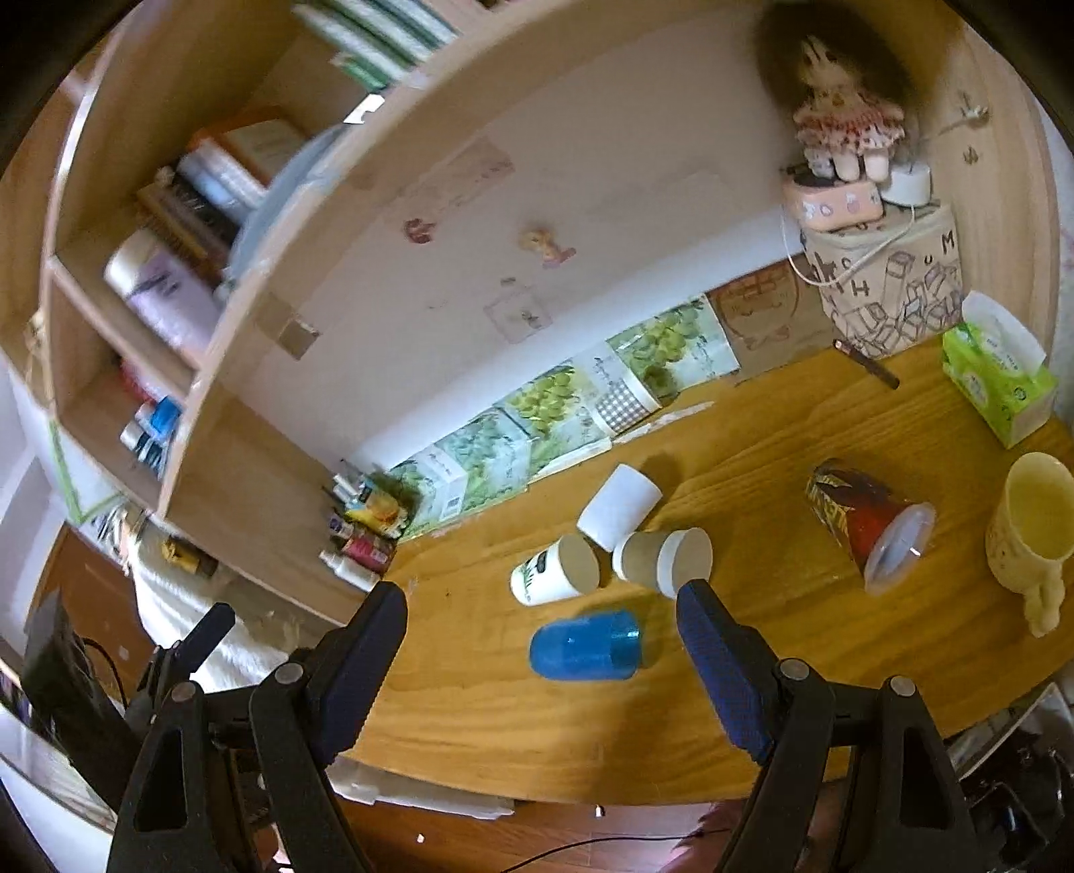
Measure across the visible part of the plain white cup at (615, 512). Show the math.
Actual span ~ 9.3 cm
Edge pixels: (593, 541), (645, 475)
Apparent span = sqrt((645 - 593)**2 + (541 - 475)**2) = 84 px
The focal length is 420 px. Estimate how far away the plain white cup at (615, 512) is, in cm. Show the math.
Distance from the camera = focal length * actual span / apparent span = 420 * 9.3 / 84 = 46.5 cm
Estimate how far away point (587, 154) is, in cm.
36.1
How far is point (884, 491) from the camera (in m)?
0.24
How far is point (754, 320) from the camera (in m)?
0.50
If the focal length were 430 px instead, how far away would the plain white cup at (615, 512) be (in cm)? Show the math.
Distance from the camera = focal length * actual span / apparent span = 430 * 9.3 / 84 = 47.6 cm
